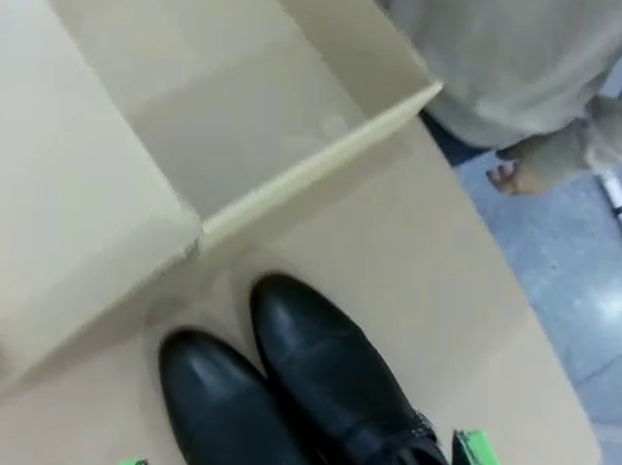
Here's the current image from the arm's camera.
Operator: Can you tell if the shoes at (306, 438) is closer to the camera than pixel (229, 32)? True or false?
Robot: True.
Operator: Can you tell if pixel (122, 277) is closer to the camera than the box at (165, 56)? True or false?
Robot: True.
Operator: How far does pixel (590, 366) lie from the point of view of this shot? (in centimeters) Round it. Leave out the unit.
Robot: 156
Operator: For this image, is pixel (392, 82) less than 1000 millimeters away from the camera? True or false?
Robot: True.
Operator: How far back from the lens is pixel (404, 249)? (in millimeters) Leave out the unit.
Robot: 495
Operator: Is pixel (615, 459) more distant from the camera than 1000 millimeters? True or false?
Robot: True.
